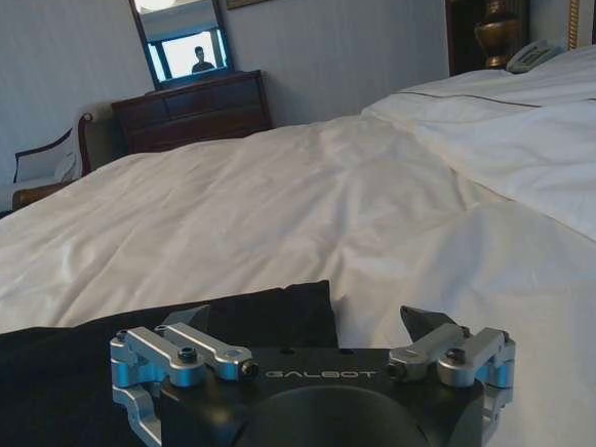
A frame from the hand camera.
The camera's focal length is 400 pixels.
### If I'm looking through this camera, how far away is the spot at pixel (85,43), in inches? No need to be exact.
around 130 inches

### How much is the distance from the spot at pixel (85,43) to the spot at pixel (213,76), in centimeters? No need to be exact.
around 111 centimeters

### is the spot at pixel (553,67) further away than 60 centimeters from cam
yep

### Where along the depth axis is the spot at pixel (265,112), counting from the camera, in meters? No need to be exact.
around 3.07 meters

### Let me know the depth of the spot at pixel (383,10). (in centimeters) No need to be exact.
around 329 centimeters

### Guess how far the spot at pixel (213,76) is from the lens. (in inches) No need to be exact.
around 132 inches

